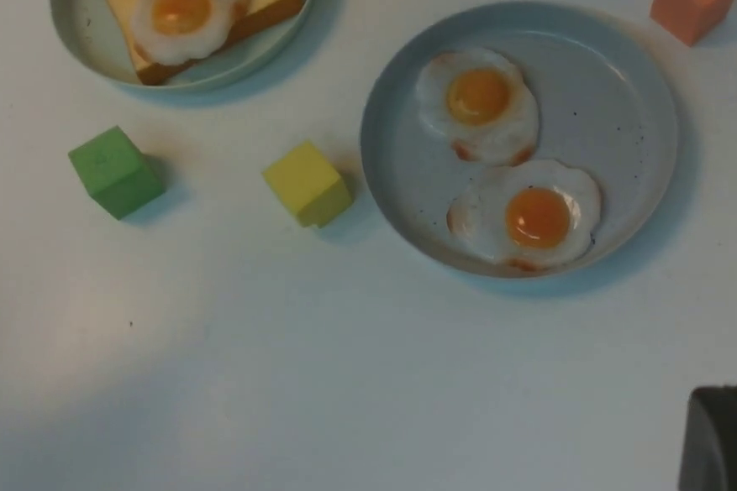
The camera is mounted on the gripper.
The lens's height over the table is 16 inches.
